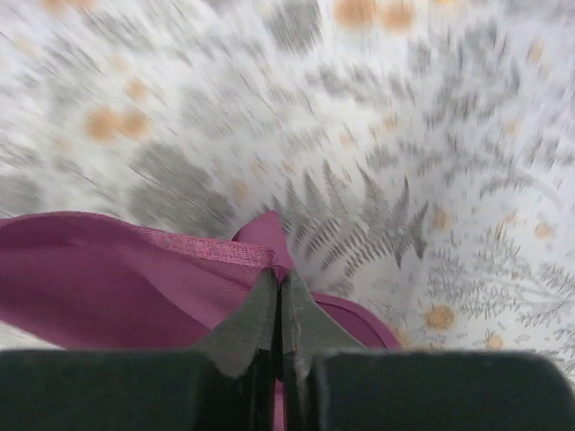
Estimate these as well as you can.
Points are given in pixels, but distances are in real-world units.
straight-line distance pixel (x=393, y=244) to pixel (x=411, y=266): 0.023 meters.
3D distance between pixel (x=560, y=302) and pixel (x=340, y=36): 0.297 meters.
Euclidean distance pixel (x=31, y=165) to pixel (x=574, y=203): 0.533 meters.
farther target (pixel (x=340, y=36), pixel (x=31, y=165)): Pixel (x=31, y=165).
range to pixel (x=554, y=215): 0.334 meters.
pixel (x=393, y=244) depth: 0.360 meters.
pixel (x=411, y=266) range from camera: 0.354 meters.
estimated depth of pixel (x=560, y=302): 0.324 meters.
